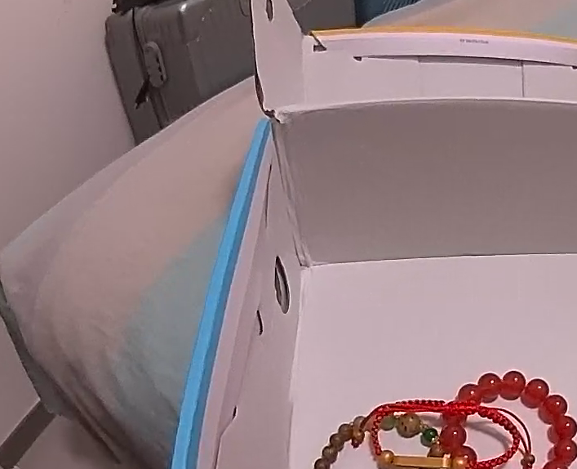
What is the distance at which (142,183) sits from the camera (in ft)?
1.68

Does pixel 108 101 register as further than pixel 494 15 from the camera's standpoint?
Yes

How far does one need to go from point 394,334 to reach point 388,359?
2.0 cm

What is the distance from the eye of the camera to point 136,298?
0.39 meters

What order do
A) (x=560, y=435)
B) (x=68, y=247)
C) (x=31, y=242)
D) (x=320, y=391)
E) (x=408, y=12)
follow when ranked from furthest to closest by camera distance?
(x=408, y=12), (x=31, y=242), (x=68, y=247), (x=320, y=391), (x=560, y=435)

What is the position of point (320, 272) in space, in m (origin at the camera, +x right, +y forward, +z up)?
(0.023, 0.355, -0.027)

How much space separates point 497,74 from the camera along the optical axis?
0.48 metres

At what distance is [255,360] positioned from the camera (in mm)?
219

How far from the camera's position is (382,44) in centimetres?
49.9

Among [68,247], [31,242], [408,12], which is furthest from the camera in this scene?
[408,12]

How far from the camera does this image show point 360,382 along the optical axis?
27.7 cm

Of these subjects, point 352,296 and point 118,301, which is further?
point 118,301

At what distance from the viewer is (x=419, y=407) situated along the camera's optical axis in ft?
0.78

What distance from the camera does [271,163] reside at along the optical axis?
0.953 feet

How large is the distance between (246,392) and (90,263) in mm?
298

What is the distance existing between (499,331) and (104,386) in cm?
30.2

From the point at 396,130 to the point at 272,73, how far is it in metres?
0.10

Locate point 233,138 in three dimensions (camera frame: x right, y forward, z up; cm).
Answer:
(-6.1, 53.6, 10.4)

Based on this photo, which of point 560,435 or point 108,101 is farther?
point 108,101

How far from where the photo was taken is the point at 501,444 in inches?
8.91

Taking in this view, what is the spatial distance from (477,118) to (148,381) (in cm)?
27.9

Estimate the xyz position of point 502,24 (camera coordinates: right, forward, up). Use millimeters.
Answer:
(373, 843, 423)

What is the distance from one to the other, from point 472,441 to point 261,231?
15.3 centimetres
